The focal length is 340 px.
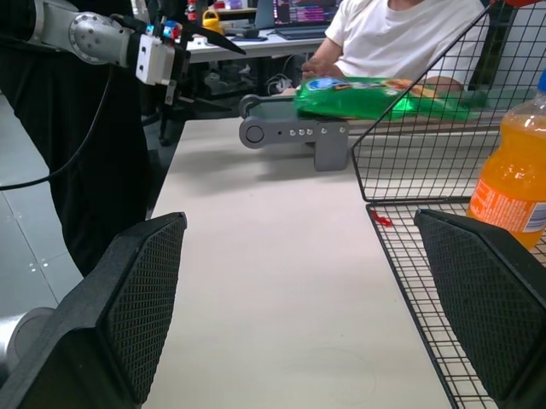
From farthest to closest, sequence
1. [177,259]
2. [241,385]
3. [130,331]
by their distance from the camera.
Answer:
[241,385] > [177,259] > [130,331]

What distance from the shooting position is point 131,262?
0.222 feet

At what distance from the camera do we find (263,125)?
1.354 feet

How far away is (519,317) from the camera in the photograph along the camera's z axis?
62mm

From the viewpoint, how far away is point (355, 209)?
1.228ft

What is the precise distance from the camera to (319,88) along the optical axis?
16.62 inches

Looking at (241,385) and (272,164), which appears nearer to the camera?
(241,385)

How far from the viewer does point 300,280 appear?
11.34 inches

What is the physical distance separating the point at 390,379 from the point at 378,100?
317mm

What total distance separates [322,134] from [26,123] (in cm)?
62.7

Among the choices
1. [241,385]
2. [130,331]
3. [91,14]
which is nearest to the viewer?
[130,331]

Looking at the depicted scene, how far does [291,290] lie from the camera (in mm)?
279

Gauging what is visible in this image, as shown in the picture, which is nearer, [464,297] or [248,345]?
[464,297]

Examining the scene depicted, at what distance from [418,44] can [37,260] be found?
1336 mm

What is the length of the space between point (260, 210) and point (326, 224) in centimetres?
7.6

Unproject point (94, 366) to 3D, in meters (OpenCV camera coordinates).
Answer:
(-0.030, 0.028, 0.057)

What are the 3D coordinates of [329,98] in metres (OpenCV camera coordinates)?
(0.072, -0.130, 0.411)

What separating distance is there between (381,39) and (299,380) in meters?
0.95

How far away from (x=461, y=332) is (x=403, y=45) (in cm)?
100.2

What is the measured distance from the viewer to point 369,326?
0.25 metres

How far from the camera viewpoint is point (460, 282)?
7.9cm

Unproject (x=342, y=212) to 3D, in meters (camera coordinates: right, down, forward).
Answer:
(0.079, 0.009, 0.371)

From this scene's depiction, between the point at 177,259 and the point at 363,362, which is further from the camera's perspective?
the point at 363,362
